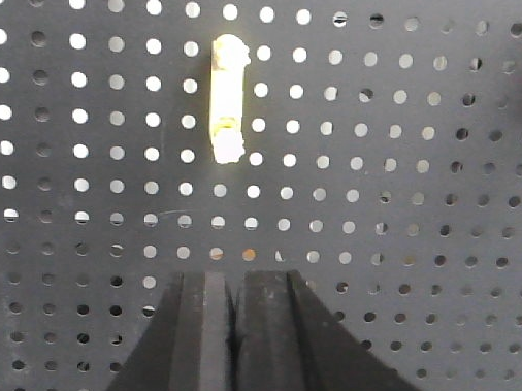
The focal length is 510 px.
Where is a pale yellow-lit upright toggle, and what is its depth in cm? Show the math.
Pixel: (226, 97)
Endpoints: (210, 98), (242, 99)
Size in the image = sqrt((242 - 210)^2 + (99 - 98)^2) = 32 px
Actual size ≈ 1.3 cm
Depth = focal length * actual size / size in the image = 510 * 1.3 / 32 = 20.7 cm
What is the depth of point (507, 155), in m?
0.245
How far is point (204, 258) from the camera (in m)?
0.248
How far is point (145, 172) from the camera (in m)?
0.235
